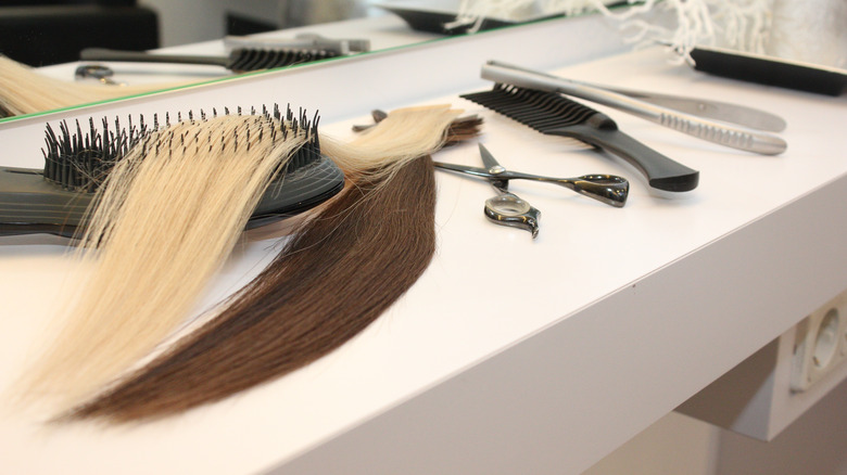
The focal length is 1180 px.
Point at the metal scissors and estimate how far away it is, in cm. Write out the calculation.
Location: (519, 206)
Opposite edges: (434, 163), (628, 193)
Size in the image = √((628 − 434)² + (193 − 163)²) = 196 px
True size ≈ 13.3 cm
Distance = focal length × true size ÷ size in the image = 1180 × 13.3 ÷ 196 = 80.1 cm
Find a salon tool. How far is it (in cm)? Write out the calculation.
Location: (639, 108)
Opposite edges: (482, 67), (784, 150)
Size in the image = √((784 − 482)² + (150 − 67)²) = 313 px
True size ≈ 24.3 cm
Distance = focal length × true size ÷ size in the image = 1180 × 24.3 ÷ 313 = 91.6 cm
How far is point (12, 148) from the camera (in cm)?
83.4
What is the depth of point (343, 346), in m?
0.662
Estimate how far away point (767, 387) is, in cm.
96.6
